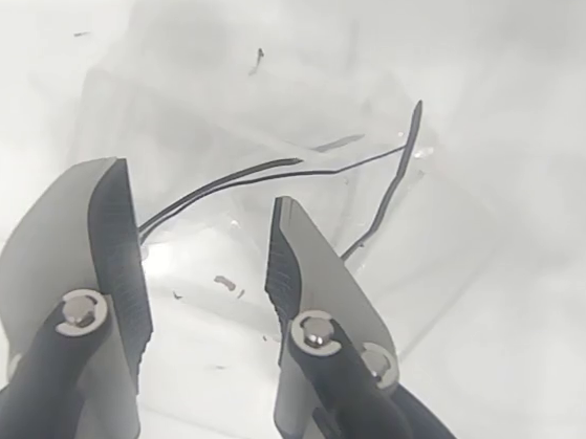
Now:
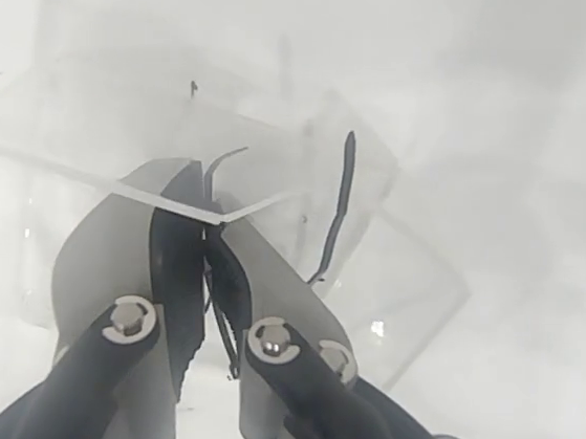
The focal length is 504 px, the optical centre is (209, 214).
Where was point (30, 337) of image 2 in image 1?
hidden
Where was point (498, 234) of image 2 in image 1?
[510, 208]
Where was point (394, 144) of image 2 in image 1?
[428, 119]
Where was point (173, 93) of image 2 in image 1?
[245, 62]
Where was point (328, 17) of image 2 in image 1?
[383, 5]
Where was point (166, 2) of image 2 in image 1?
out of view
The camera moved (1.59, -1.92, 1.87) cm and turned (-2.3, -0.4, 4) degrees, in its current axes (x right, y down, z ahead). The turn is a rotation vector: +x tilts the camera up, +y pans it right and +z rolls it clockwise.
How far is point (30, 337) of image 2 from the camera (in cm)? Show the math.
In image 1: hidden, so can't triangulate
Depth by eye ≈ 16.7 cm
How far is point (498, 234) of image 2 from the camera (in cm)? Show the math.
In image 1: (510, 208)
Lens distortion: too large to triangulate
Depth by eye ≈ 13.0 cm
